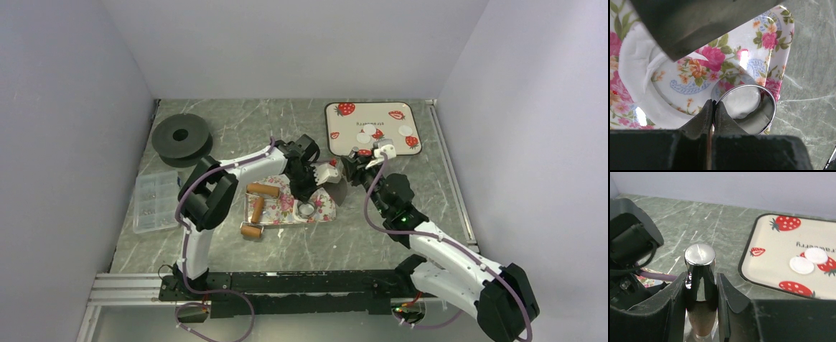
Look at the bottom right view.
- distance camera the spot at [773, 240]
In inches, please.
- about 18.9 inches
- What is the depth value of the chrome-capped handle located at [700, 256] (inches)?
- about 3.7 inches
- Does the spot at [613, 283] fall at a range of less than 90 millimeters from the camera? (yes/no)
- no
